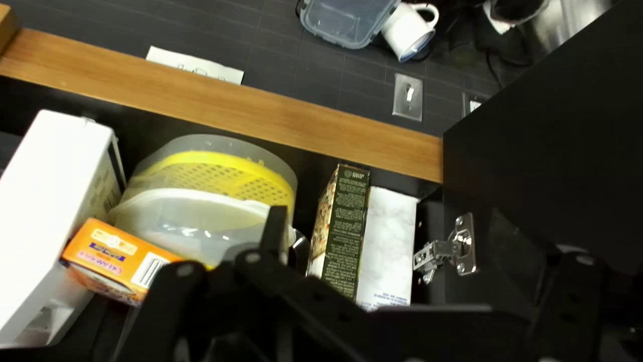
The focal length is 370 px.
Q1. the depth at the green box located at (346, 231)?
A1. 362 mm

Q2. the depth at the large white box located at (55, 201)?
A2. 321 mm

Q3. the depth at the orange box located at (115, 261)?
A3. 327 mm

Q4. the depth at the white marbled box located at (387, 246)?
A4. 392 mm

